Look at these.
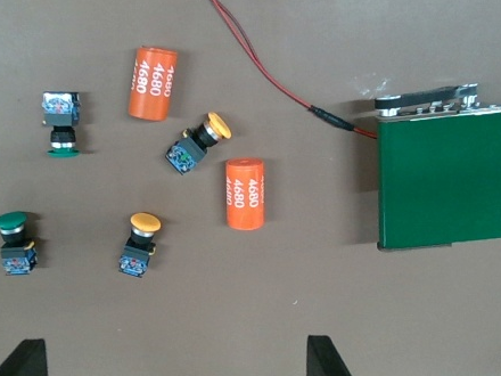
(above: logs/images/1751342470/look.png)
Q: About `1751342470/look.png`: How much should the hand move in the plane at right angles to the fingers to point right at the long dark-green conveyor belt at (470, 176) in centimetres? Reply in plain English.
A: It needs 30.0 centimetres right and 3.9 centimetres up.
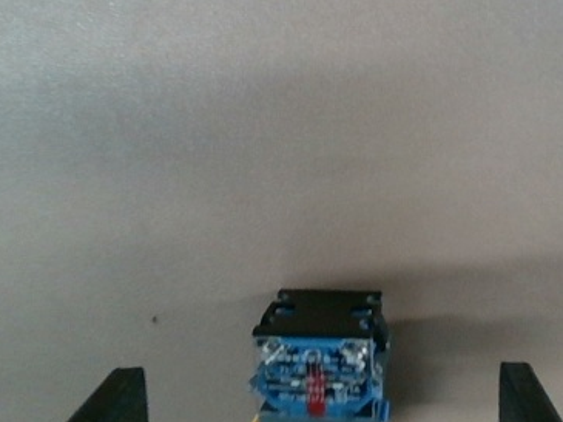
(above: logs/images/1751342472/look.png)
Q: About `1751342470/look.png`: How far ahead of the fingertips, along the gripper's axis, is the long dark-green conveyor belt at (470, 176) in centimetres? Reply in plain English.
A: Close to 32.4 centimetres.
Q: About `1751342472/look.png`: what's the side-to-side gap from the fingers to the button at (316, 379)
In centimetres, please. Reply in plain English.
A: About 0.2 centimetres left, I think.
